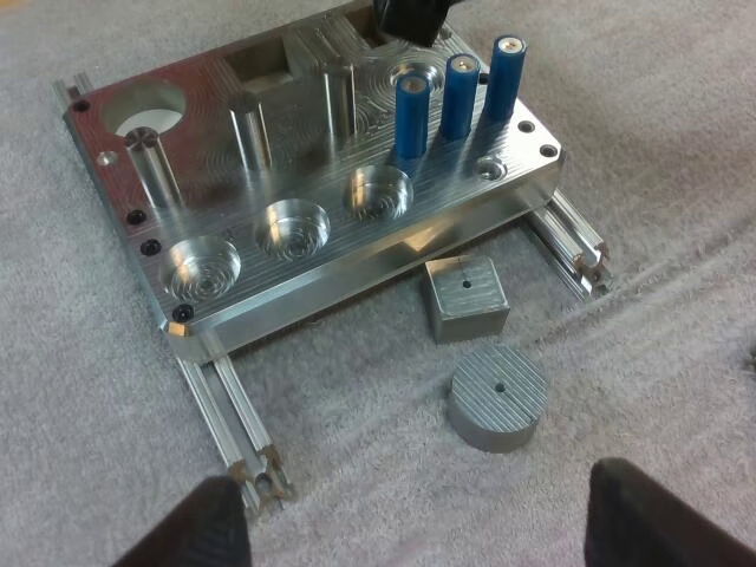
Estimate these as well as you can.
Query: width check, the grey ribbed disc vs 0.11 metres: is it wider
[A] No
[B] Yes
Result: A
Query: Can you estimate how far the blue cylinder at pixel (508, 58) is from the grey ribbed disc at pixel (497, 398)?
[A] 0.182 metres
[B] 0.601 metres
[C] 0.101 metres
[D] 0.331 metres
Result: A
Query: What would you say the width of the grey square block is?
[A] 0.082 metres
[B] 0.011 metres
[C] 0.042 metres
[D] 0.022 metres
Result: C
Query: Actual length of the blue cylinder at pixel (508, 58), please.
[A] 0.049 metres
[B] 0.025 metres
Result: A
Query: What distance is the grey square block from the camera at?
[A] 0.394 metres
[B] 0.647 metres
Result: A
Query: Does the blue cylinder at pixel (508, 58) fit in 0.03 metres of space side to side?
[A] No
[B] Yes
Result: B
